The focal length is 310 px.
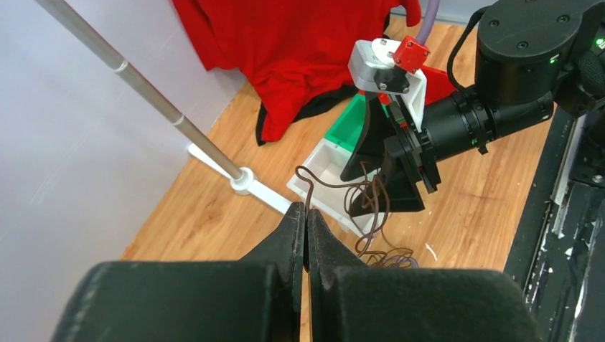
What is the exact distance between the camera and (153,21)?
0.595m

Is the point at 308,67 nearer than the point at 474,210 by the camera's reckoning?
No

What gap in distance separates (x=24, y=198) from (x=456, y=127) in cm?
65.0

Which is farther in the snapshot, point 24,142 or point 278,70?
point 278,70

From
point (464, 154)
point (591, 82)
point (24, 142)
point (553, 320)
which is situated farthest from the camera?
point (464, 154)

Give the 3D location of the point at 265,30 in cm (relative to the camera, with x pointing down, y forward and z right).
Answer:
(-31.2, 68.9, -8.3)

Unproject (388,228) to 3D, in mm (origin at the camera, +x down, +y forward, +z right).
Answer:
(107, 576, 161)

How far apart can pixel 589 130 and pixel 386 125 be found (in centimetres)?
48.1

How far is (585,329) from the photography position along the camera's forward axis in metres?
0.433

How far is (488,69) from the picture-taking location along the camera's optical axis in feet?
0.728

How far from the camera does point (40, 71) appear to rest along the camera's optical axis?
1.567ft

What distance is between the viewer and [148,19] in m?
0.584

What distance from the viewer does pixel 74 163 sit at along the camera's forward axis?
56.0 cm

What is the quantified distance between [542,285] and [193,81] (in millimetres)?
776

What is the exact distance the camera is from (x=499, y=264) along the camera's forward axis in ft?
1.642

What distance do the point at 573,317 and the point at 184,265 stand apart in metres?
0.616

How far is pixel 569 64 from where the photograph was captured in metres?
0.231

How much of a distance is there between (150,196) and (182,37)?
363 mm

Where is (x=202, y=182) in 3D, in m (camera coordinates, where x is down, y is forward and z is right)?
(0.027, 0.739, -0.238)

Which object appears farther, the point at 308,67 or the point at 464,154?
the point at 308,67

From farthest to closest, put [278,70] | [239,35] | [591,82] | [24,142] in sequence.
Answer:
[278,70] → [239,35] → [24,142] → [591,82]

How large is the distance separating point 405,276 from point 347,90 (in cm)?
72.0

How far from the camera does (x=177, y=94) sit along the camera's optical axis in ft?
2.275
